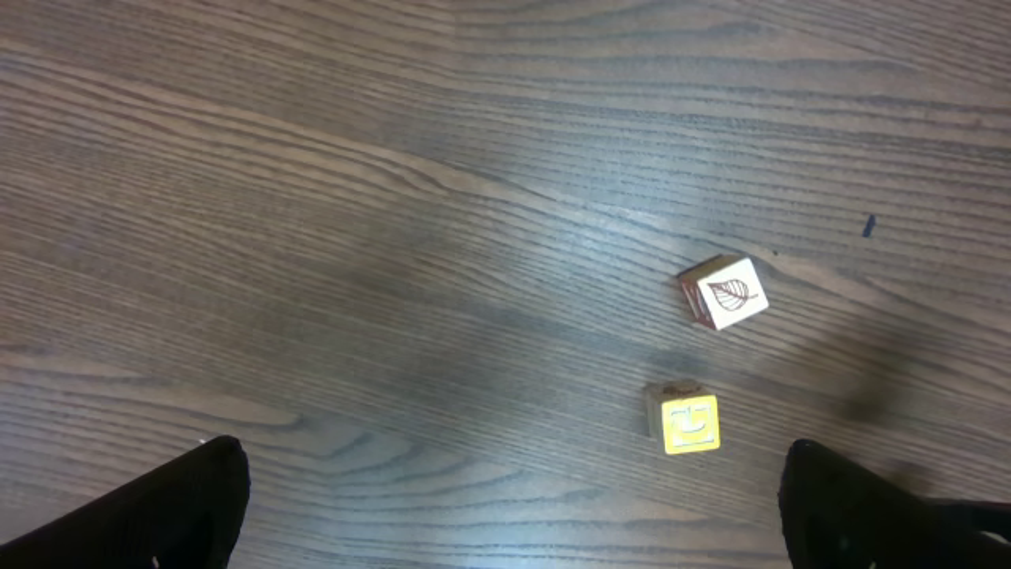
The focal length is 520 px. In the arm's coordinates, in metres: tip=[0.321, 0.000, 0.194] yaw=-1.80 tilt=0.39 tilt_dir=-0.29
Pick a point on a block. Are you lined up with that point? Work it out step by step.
Block: at (721, 285)
Going straight down, the gripper lands at: (496, 321)
Gap right in the picture ≈ 0.118 m
Gap up in the picture ≈ 0.024 m
Picture right, in the arm's axes = (cos(yaw), sin(yaw)) = (cos(-1.80), sin(-1.80)) = (-0.227, -0.974)
Picture up, in the arm's axes = (-sin(yaw), cos(yaw)) = (0.974, -0.227)
Move = gap right × picture right + gap up × picture up = 0.118 × (-0.227, -0.974) + 0.024 × (0.974, -0.227) = (-0.003, -0.120) m
Target = tip + move = (0.321, 0.000) + (-0.003, -0.120) = (0.318, -0.120) m
Distance to move = √((-0.003)² + (-0.120)²) = 0.120 m
Lined up (within 0.02 m)? 0.120 ≥ 0.02, so no
